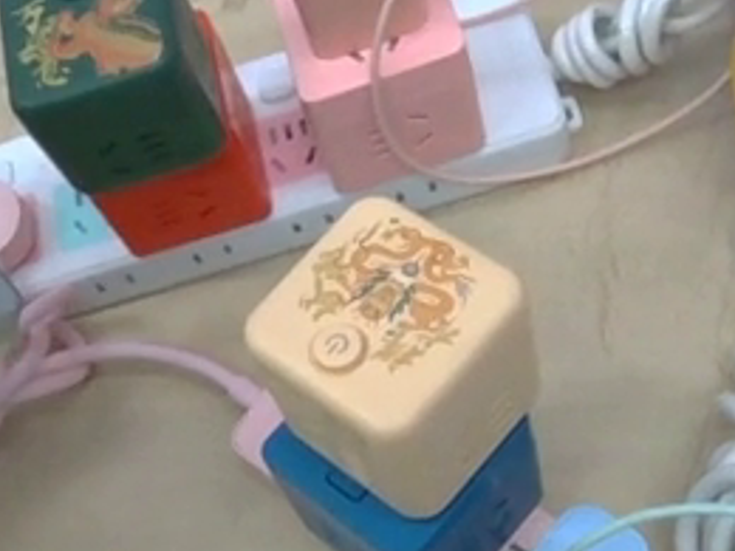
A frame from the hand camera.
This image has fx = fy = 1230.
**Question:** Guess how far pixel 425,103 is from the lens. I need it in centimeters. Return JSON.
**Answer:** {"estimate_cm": 44.5}

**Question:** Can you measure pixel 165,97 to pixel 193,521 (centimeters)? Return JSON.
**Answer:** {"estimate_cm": 15.8}

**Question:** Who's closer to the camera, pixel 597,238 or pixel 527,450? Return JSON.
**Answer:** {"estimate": "pixel 527,450"}

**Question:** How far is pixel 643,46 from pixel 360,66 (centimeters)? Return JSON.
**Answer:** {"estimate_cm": 11.1}

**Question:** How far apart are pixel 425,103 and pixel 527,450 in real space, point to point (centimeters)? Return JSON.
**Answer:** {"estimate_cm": 14.0}

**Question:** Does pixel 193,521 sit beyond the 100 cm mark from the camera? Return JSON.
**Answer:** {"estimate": false}

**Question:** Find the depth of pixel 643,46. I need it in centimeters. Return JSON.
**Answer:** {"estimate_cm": 47.3}

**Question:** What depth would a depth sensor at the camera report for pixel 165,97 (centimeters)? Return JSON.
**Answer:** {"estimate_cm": 39.3}

